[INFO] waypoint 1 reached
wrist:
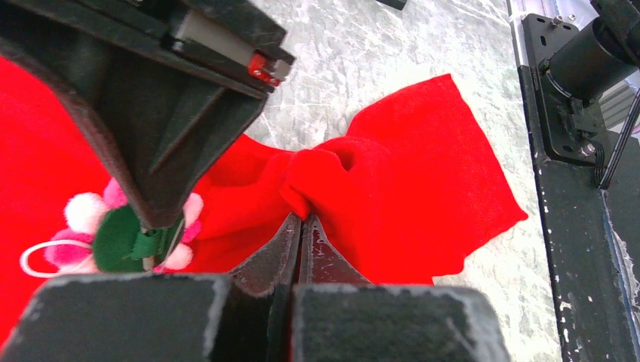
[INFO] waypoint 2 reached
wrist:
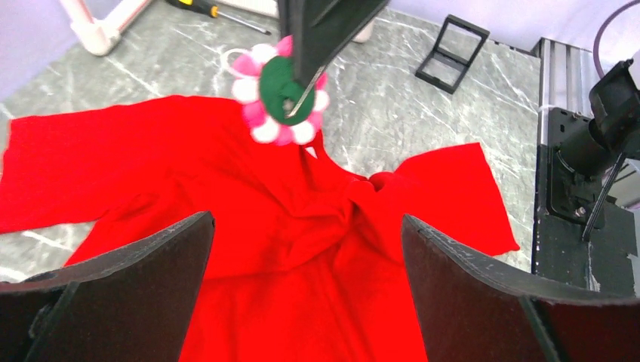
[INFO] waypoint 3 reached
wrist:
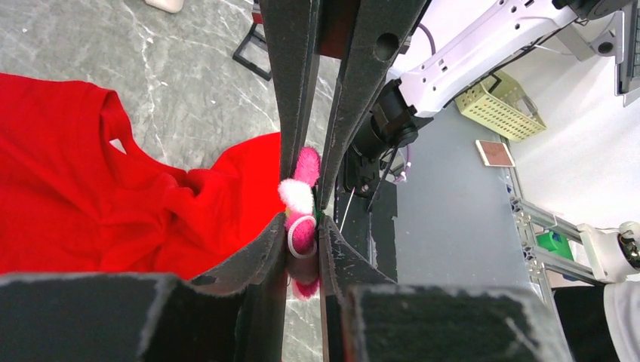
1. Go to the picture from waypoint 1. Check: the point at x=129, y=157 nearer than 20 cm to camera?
yes
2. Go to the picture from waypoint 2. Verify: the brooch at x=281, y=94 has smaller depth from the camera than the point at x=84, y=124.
yes
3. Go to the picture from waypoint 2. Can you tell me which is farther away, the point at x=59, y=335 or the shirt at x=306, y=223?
the shirt at x=306, y=223
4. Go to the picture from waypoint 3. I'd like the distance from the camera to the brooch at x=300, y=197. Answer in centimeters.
about 12.8 cm
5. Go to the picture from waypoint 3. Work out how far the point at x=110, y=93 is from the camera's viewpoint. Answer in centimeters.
about 38.4 cm
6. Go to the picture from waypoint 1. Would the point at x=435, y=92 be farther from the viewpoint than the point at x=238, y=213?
yes
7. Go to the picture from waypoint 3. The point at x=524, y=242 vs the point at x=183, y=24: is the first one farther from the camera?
yes
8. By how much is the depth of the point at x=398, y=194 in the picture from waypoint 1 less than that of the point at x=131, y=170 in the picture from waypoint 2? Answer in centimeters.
12.6 cm
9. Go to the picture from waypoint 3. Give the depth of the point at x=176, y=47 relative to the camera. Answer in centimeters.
about 47.6 cm
